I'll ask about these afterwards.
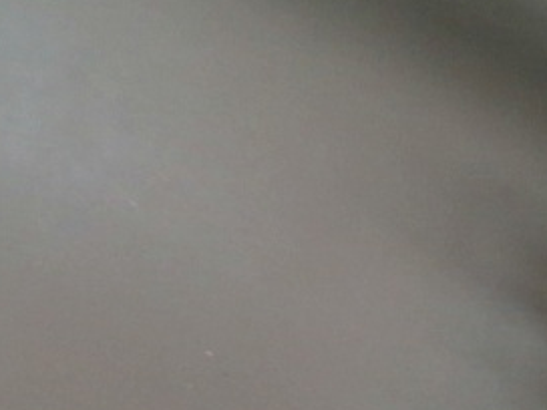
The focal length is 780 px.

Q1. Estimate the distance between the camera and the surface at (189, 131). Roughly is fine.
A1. 672 mm.

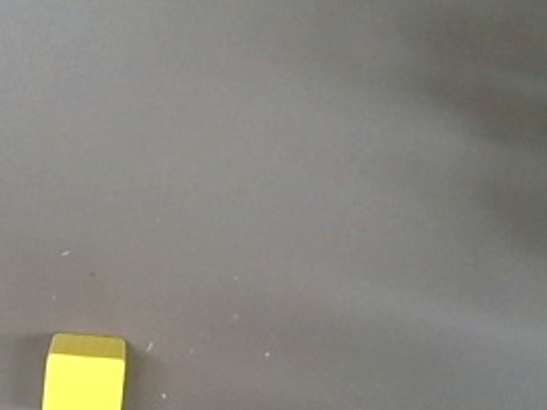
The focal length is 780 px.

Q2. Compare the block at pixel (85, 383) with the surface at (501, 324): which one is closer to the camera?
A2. The block at pixel (85, 383).

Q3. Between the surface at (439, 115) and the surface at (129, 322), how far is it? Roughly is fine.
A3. 252 mm.

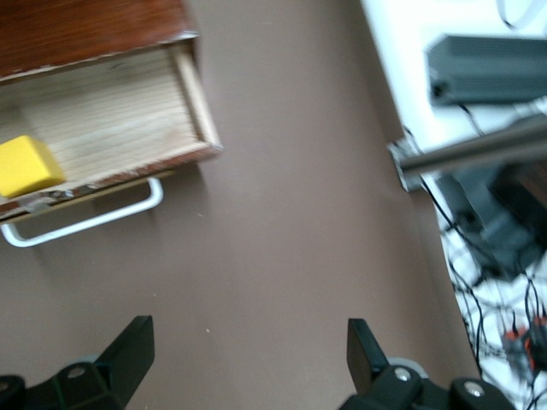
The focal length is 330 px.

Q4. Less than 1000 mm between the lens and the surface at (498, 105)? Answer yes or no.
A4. Yes.

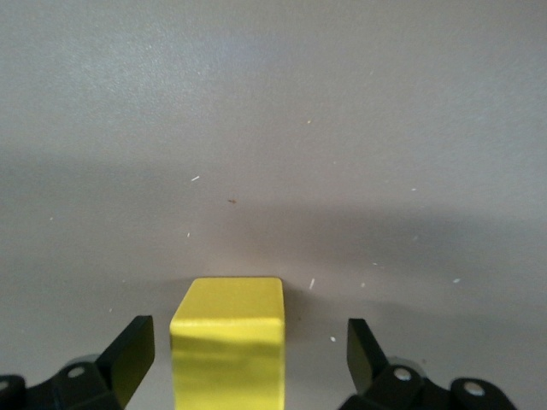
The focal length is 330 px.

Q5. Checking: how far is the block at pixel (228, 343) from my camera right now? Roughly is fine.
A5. 142 mm.

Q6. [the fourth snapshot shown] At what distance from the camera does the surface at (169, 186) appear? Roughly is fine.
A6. 181 mm.

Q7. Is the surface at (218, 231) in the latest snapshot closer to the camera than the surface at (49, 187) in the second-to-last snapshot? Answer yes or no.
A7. Yes.

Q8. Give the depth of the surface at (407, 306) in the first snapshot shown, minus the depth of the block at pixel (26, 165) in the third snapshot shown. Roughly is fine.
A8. 322 mm.

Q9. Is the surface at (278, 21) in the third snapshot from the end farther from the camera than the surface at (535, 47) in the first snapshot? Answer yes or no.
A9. No.

